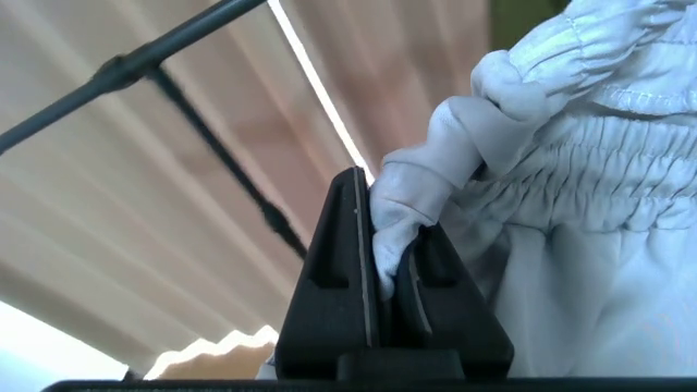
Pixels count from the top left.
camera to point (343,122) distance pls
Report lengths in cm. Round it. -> 78 cm.
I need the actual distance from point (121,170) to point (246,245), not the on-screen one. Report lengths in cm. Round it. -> 39 cm.
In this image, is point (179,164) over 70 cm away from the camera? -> Yes.
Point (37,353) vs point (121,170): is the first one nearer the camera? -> No.
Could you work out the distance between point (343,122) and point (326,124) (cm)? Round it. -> 4 cm.
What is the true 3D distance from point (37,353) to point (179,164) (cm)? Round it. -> 107 cm.
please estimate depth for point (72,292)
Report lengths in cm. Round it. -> 124 cm.
